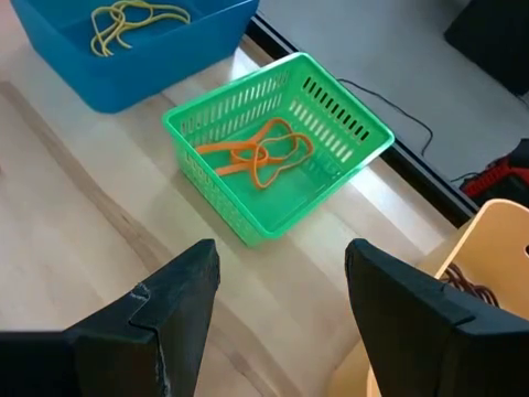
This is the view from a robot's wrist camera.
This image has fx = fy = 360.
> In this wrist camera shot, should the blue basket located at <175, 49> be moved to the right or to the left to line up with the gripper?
right
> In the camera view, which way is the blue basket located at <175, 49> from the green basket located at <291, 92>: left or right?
left
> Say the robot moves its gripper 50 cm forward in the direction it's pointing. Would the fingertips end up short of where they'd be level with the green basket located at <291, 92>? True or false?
false
